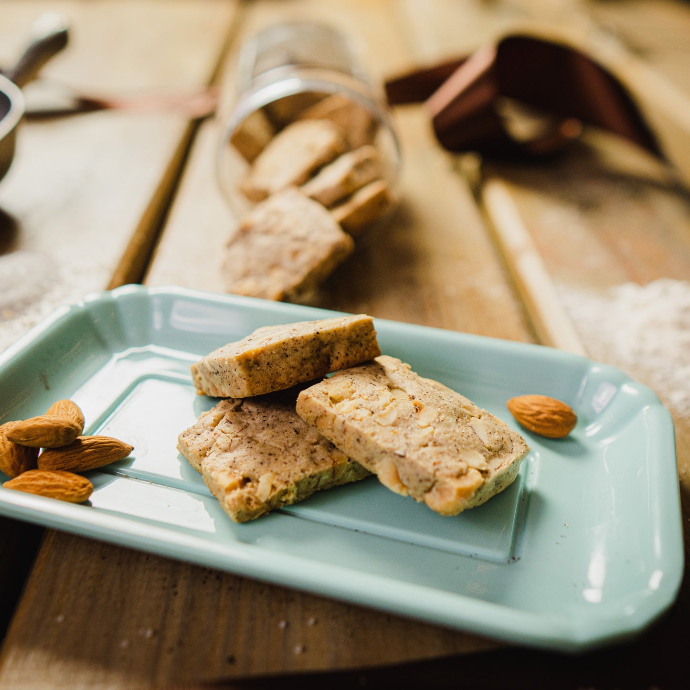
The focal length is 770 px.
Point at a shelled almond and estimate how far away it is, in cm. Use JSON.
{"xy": [85, 454], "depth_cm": 19.3}
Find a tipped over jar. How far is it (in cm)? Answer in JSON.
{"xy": [308, 128], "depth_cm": 30.3}
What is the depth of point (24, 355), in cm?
21.0
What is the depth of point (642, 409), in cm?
20.7
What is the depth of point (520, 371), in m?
0.224
